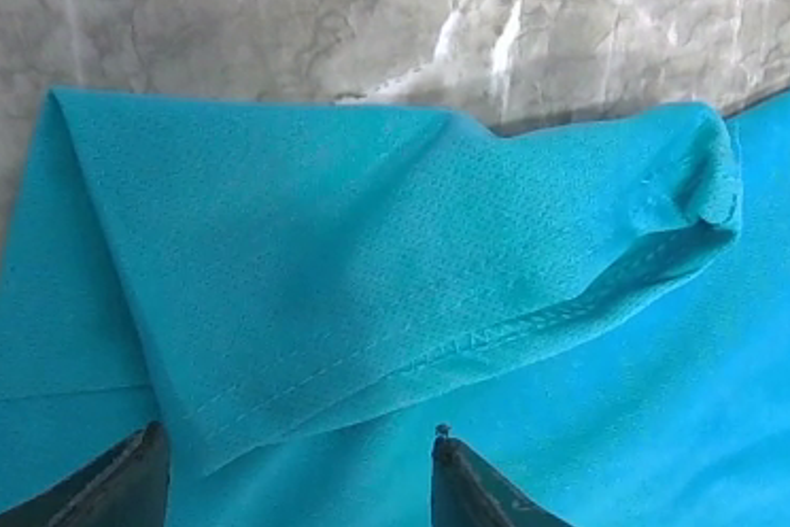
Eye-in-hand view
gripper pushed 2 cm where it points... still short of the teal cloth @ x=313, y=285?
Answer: yes
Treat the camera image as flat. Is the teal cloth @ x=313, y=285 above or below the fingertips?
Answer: above
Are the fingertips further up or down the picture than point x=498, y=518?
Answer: up
